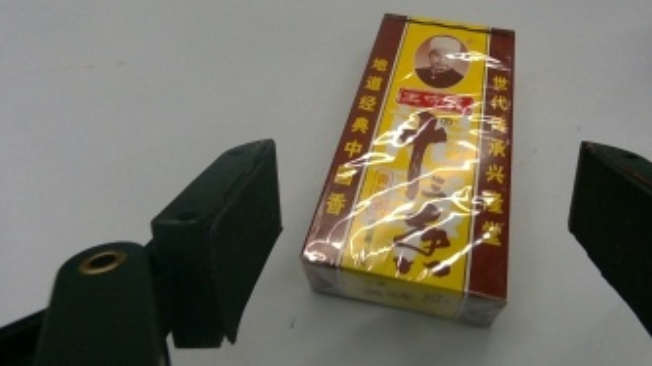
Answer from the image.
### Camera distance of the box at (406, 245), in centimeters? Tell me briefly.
The z-distance from the camera to the box at (406, 245) is 12 cm.

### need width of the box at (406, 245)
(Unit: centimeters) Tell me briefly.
The box at (406, 245) measures 6 cm across.

